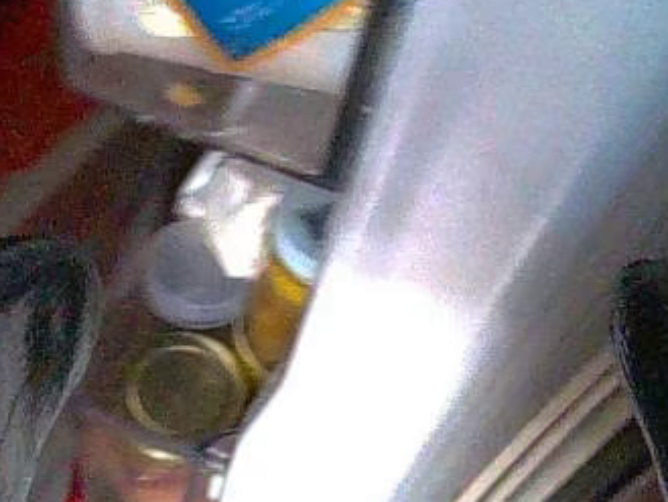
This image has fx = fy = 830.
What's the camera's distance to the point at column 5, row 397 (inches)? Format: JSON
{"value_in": 2.9}
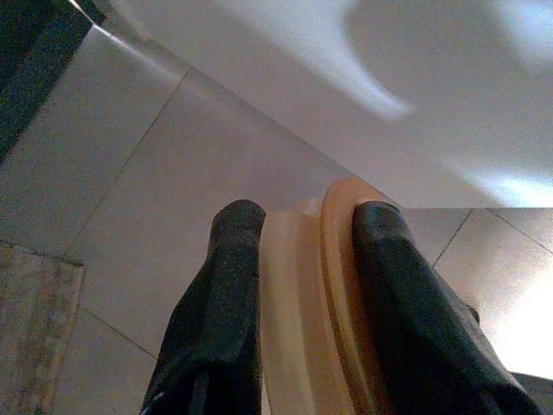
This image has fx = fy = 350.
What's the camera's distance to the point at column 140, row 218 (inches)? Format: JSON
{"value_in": 26.4}
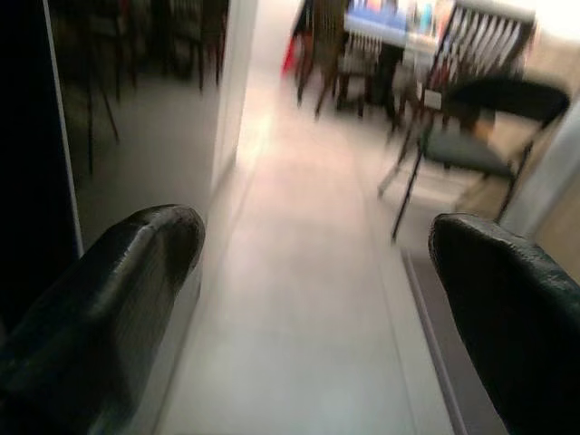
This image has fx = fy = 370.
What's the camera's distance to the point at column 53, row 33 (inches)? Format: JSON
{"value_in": 7.1}
